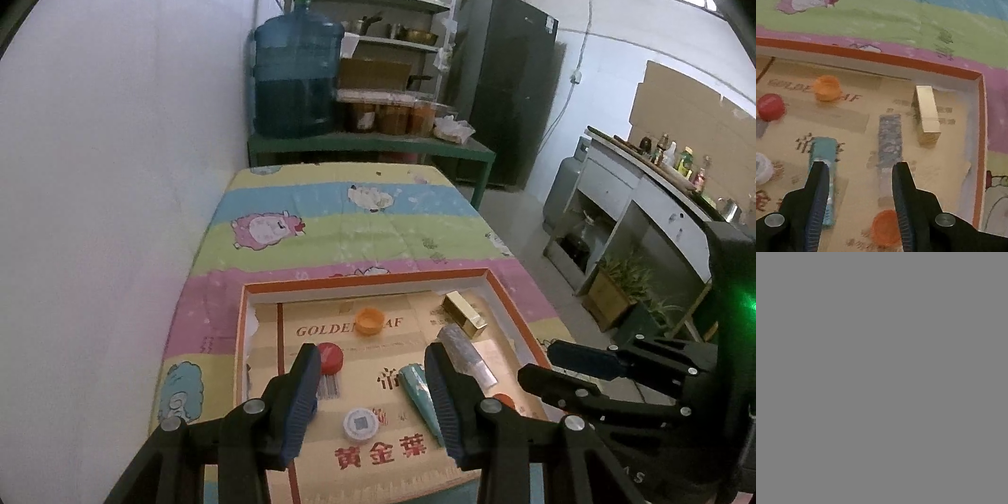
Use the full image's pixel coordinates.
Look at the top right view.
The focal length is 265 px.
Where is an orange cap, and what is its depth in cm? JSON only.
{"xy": [827, 88], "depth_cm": 28.7}
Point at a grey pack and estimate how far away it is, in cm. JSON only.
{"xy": [889, 138], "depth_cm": 23.2}
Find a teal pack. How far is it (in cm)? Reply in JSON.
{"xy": [824, 150], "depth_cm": 23.5}
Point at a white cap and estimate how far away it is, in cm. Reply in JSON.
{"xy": [757, 168], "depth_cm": 22.5}
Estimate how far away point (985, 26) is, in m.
0.381
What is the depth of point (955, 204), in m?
0.211
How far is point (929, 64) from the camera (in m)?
0.281
